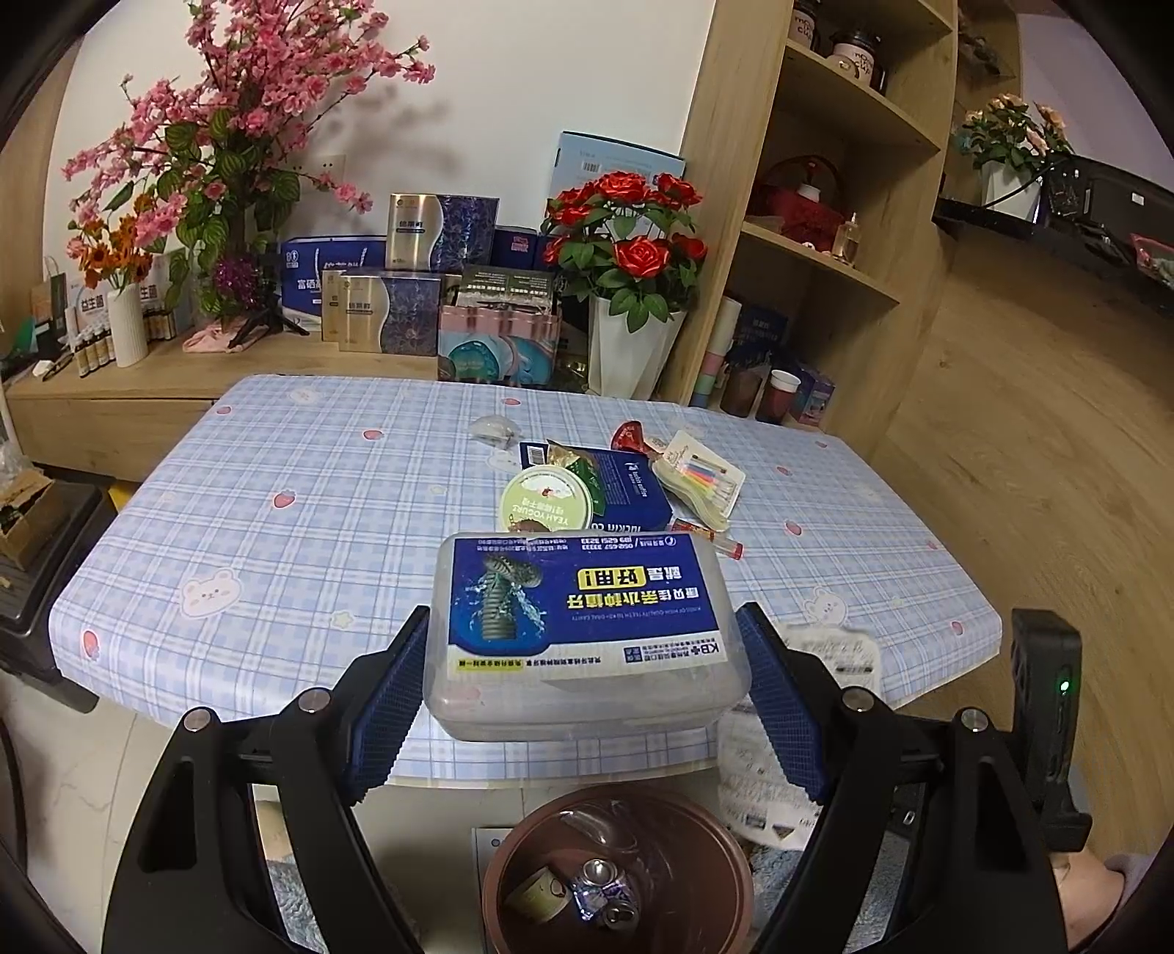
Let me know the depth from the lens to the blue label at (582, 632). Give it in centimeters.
Roughly 10.1 cm.

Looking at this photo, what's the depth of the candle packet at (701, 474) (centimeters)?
Close to 52.3 cm.

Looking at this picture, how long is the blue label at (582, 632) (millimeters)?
I'd put the blue label at (582, 632) at 64 mm.

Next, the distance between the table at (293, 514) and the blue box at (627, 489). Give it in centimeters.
Around 35.0 cm, point to point.

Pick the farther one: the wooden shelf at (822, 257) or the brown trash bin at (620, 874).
It would be the wooden shelf.

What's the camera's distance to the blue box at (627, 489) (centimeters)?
47.2 cm, roughly.

